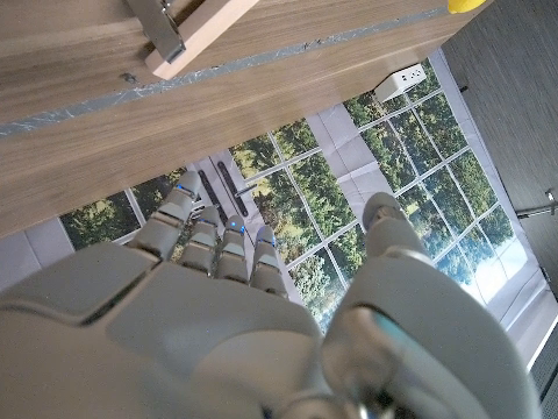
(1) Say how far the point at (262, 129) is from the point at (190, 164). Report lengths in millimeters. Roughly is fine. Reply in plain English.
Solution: Around 174 millimetres.
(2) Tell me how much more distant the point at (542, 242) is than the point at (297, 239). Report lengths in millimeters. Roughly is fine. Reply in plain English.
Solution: The point at (542, 242) is 1088 millimetres farther back.
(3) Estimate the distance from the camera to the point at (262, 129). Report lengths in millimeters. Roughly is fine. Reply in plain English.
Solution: The camera is 585 millimetres from the point at (262, 129).
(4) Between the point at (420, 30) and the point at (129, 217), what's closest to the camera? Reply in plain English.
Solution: The point at (129, 217) sits closer.
